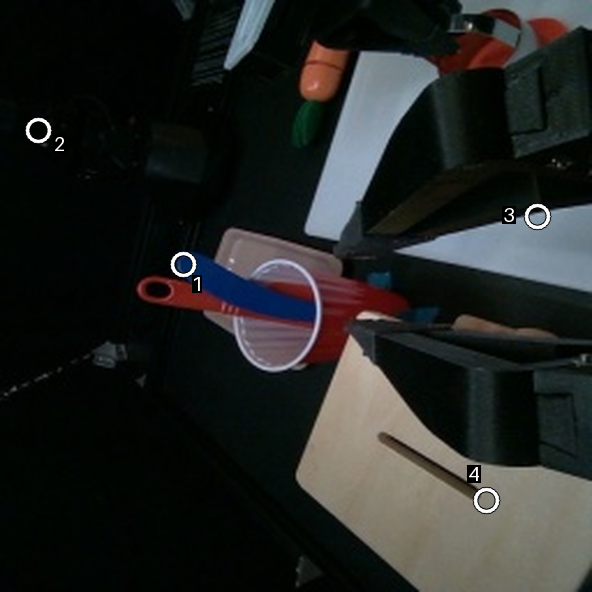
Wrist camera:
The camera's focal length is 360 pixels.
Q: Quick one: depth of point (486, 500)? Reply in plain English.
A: Estimated at 19.9 centimetres.
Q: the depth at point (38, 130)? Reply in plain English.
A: Roughly 57.4 centimetres.
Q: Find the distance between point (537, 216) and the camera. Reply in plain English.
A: Depth: 28.7 centimetres.
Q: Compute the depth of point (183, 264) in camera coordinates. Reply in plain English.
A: 32.9 centimetres from the camera.
